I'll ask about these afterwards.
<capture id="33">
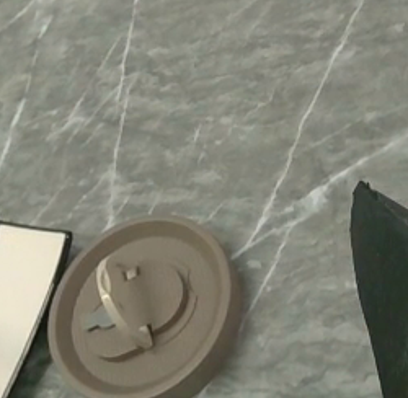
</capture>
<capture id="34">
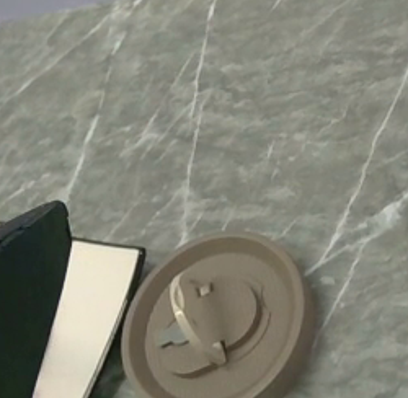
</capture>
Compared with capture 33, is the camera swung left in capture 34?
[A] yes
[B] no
[A]
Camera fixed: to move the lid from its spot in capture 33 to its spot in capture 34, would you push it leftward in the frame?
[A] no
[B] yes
[A]
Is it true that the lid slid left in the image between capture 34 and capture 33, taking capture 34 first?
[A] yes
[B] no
[A]
